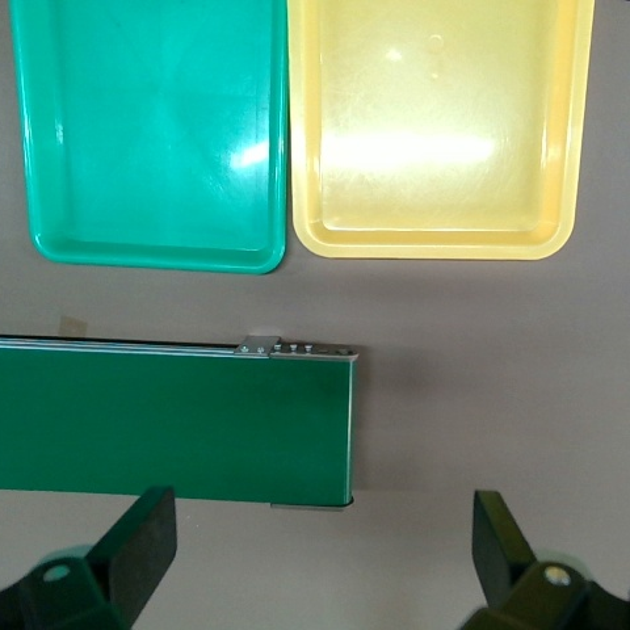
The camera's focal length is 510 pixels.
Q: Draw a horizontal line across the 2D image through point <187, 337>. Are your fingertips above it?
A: No.
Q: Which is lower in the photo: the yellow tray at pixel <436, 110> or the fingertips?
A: In the photo, the fingertips appear lower than the yellow tray at pixel <436, 110>.
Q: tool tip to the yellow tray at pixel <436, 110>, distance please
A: The gap is 41.4 cm.
